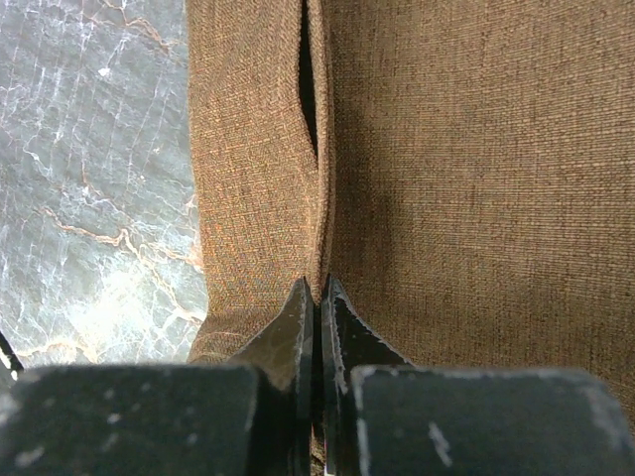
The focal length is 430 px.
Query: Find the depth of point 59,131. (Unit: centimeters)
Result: The camera is 22.4 centimeters from point 59,131.
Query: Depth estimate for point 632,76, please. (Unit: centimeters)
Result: Looks like 11.5 centimeters.
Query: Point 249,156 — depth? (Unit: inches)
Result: Depth: 6.0 inches.
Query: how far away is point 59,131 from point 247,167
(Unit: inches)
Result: I get 5.3 inches.
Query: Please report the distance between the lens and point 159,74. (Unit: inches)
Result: The camera is 7.7 inches from point 159,74.
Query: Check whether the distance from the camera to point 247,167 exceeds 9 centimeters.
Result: Yep.
